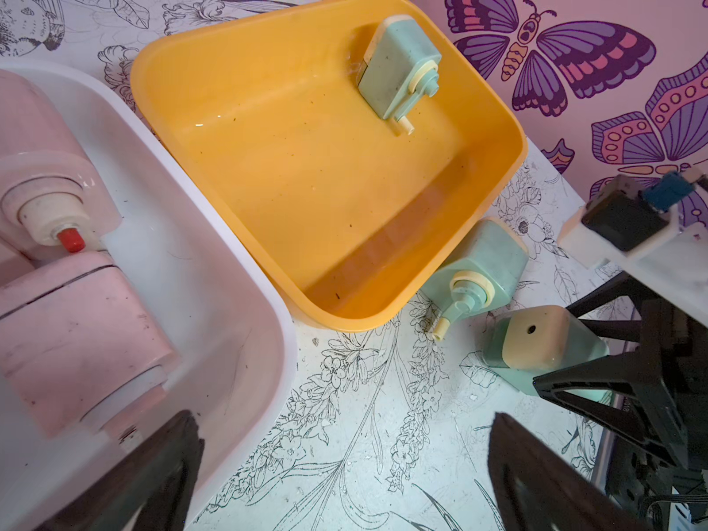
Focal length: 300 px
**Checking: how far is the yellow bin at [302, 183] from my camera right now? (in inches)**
11 in.

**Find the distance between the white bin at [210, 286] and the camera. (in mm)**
222 mm.

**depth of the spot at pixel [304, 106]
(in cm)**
32 cm.

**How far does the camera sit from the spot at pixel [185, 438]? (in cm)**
9 cm.

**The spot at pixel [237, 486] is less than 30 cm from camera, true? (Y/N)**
Y.

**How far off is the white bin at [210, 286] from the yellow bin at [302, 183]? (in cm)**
12 cm.

